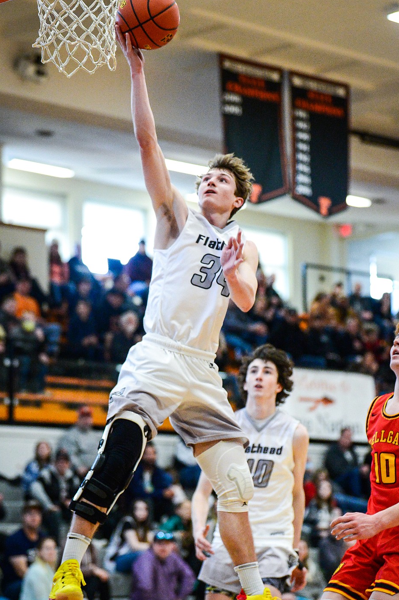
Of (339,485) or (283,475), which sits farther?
(339,485)

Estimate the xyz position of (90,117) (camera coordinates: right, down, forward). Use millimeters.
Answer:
(-1513, -2532, 13490)

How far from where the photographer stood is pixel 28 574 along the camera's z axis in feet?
29.9

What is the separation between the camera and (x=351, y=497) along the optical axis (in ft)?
42.0

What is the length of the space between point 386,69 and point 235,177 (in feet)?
32.1

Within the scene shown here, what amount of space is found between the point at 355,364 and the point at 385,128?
13.6 feet

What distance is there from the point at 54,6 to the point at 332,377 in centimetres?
908

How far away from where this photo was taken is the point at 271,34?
42.2 ft

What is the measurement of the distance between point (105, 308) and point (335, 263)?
11.8m

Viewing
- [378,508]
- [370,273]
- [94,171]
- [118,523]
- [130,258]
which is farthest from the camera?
[370,273]

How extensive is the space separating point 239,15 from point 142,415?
892 centimetres

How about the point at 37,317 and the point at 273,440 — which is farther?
the point at 37,317

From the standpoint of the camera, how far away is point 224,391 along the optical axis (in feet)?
15.6

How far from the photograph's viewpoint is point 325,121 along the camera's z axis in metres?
13.5

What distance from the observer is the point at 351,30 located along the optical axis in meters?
12.8

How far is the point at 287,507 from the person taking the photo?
597 cm

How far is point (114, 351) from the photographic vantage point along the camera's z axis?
527 inches

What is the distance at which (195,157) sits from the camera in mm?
16952

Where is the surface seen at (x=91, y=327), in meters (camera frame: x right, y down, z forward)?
(-1.57, 0.40, 14.05)

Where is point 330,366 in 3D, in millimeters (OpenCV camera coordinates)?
(2121, 1078, 15561)

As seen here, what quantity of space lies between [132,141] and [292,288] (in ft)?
28.8

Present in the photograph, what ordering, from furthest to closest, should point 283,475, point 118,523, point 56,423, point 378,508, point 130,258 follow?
1. point 130,258
2. point 56,423
3. point 118,523
4. point 283,475
5. point 378,508

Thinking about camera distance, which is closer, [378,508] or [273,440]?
[378,508]
